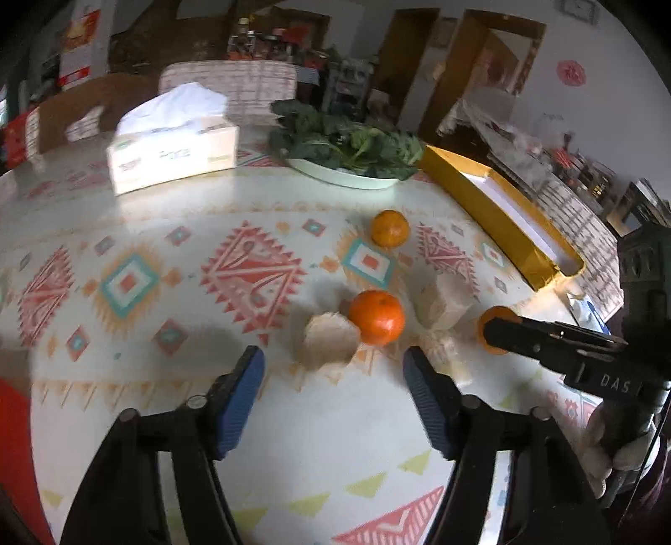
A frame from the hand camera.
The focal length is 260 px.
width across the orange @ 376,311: 2.7 centimetres
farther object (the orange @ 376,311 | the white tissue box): The white tissue box
